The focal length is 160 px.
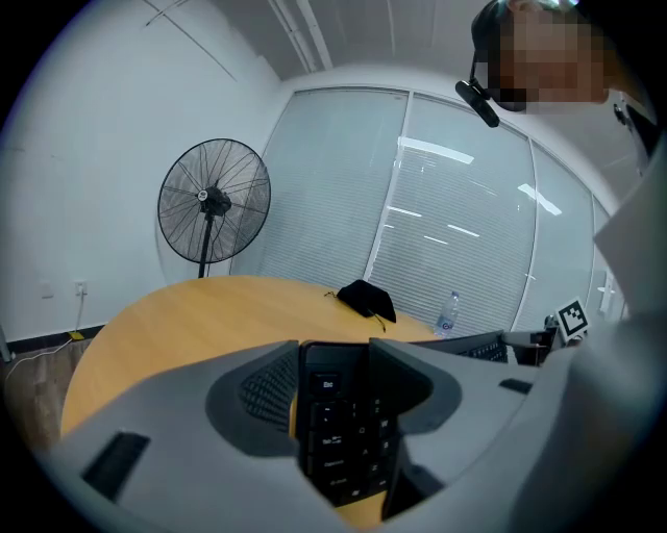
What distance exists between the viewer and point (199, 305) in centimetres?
27.8

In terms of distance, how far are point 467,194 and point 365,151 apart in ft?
2.265

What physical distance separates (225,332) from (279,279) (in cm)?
44.8

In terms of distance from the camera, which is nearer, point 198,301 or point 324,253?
point 198,301

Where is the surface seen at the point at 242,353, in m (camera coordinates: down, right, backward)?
(0.042, -0.045, -0.063)

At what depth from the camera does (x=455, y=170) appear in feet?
2.436

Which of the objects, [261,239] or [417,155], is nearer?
[417,155]

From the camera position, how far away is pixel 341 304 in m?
0.608

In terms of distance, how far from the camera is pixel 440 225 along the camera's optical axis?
79.1 centimetres

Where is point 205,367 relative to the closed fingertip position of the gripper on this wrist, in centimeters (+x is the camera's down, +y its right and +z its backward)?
(-1.2, -6.0, 6.4)

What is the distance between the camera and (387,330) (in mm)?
480

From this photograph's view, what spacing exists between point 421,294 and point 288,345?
91.0cm

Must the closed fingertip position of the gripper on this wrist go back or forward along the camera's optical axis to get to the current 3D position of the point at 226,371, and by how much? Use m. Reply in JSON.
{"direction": "back", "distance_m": 0.063}

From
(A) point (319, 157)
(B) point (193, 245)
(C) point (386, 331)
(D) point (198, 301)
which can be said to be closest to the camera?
(D) point (198, 301)

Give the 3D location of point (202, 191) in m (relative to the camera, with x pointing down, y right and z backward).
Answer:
(-0.421, -0.738, -0.672)

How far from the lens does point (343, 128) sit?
0.900 m

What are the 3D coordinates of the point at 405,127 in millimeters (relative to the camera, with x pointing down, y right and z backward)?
(-936, 472, -799)

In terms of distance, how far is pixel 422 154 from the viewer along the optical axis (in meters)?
0.790

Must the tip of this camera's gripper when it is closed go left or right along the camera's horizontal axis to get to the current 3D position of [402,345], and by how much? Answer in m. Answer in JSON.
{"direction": "right", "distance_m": 0.028}

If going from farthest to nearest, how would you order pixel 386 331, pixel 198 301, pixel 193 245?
1. pixel 193 245
2. pixel 386 331
3. pixel 198 301

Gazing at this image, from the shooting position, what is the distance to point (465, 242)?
0.753 meters

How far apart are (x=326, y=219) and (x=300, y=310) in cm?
66.1

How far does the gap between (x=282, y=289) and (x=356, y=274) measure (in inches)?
18.71

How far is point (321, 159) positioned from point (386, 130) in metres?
0.485

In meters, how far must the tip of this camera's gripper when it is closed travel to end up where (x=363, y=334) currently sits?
0.338

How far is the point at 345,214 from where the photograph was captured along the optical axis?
922 millimetres
